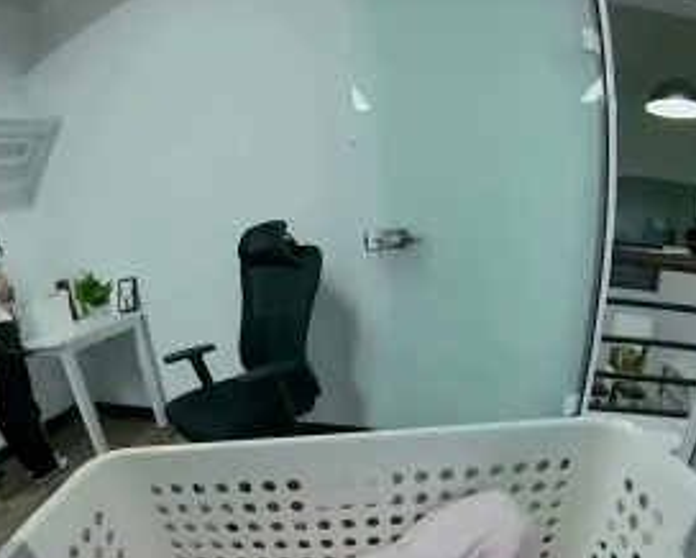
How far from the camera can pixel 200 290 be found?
2.07 meters

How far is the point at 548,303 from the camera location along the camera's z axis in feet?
4.89

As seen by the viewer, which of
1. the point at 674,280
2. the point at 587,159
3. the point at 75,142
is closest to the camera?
the point at 587,159

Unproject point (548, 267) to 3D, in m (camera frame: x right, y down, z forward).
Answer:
(0.779, -0.079, 1.478)

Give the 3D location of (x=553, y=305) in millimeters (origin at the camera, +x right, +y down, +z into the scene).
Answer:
(822, 68, 1486)

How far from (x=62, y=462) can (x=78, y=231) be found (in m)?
1.49

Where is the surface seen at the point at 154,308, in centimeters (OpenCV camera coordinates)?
(-115.0, 12.4, 221.0)

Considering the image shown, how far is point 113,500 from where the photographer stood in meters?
0.20

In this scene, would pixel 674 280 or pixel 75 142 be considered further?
pixel 75 142

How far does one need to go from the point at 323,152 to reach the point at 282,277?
567mm

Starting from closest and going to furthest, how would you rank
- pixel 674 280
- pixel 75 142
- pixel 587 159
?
pixel 587 159 → pixel 674 280 → pixel 75 142

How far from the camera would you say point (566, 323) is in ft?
4.83

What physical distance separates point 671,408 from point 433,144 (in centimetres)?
174.0

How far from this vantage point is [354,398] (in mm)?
1847

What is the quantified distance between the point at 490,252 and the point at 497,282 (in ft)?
0.41

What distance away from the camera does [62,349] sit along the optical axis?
168.3 centimetres

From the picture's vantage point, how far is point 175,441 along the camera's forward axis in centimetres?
209.6

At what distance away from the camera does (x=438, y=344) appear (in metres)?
1.67

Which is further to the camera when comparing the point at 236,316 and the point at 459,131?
the point at 236,316

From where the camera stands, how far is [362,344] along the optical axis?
5.899ft

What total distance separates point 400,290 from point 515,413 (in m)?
0.75

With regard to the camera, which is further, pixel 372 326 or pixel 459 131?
pixel 372 326

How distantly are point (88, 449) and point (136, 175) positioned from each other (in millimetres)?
1738
